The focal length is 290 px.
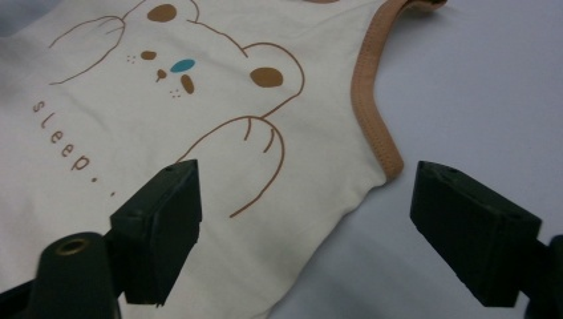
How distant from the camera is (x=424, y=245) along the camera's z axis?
0.427 ft

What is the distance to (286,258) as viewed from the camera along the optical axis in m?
0.131

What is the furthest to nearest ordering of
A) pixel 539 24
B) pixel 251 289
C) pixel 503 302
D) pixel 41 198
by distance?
pixel 539 24 → pixel 41 198 → pixel 251 289 → pixel 503 302

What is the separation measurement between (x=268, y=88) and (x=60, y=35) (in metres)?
0.185

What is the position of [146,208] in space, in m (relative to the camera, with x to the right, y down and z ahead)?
(-0.030, 0.011, 0.066)

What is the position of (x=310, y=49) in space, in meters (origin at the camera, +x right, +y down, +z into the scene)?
(0.020, -0.075, 0.196)

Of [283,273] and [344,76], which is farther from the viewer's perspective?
[344,76]

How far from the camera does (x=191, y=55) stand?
7.99 inches

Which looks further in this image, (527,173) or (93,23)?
(93,23)

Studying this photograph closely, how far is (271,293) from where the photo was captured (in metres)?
0.124

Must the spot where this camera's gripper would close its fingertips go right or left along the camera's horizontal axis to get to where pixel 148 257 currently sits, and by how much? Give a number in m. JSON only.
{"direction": "left", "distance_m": 0.038}

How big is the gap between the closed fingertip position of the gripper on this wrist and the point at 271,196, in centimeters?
3.8

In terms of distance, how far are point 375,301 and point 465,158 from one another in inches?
3.42

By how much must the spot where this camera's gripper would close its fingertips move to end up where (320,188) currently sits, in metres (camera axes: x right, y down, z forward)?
(0.012, 0.006, 0.034)

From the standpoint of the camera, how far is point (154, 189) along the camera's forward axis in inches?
2.98

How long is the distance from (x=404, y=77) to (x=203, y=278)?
16.0 cm

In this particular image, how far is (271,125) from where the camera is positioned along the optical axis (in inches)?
6.59

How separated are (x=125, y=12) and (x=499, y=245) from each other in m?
0.285

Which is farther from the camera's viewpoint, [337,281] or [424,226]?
[337,281]

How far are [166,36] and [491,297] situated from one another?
236mm

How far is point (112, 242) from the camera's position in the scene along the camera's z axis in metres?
0.062

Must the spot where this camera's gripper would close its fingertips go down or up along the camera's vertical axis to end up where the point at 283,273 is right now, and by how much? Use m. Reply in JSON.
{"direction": "down", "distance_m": 0.042}

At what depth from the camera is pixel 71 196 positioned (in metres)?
0.155

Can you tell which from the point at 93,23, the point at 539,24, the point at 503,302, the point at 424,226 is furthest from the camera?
the point at 93,23

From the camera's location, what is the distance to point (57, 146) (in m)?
0.172

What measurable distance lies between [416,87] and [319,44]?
0.229 ft

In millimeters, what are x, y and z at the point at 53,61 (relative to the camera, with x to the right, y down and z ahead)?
(-169, -73, 213)
